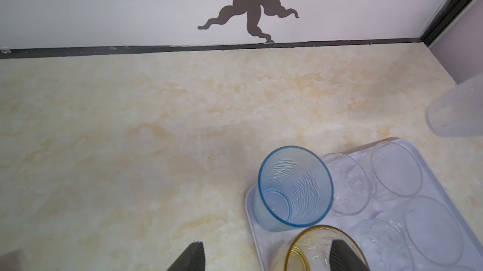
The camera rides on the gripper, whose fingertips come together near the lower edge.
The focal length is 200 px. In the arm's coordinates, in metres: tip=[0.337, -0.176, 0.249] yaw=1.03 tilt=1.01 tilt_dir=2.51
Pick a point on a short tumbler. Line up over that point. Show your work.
Short tumbler: at (297, 200)
Going straight down, the gripper lands at: (241, 263)
Offset right in the picture ≈ 0.080 m
Offset up in the picture ≈ 0.077 m
Picture right, in the arm's axes = (cos(yaw), sin(yaw)) = (cos(1.03), sin(1.03)) = (0.515, 0.857)
Picture up, in the arm's axes = (-sin(yaw), cos(yaw)) = (-0.857, 0.515)
Move = offset right × picture right + offset up × picture up = 0.080 × (0.515, 0.857) + 0.077 × (-0.857, 0.515) = (-0.025, 0.108) m
Target = tip + move = (0.337, -0.176) + (-0.025, 0.108) = (0.312, -0.068) m
Length of the move = √((-0.025)² + 0.108²) = 0.111 m
Lined up to begin with (within 0.02 m)? 0.111 ≥ 0.02, so no
